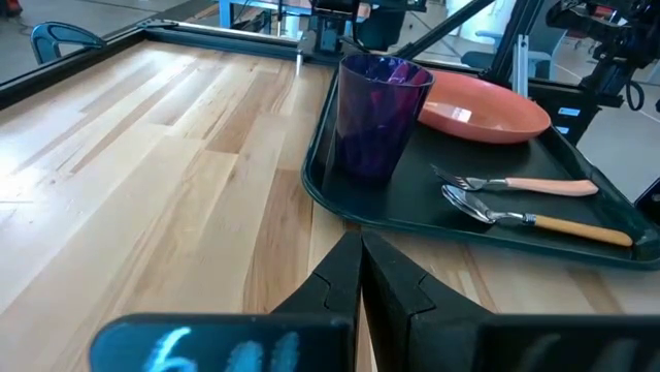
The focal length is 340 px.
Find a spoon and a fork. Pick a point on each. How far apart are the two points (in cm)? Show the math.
Spoon: pixel (464, 200), depth ≈ 33.6 cm
Fork: pixel (583, 187), depth ≈ 38.9 cm
Offset across the image ≈ 16.3 cm
Depth offset = 38.9 − 33.6 = 5.3 cm
Total distance = √(offset across the image² + depth offset²) = √(16.3² + 5.3²) = 17.1 cm
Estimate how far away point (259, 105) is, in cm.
49.0
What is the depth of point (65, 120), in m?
0.386
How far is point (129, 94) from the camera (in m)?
0.463
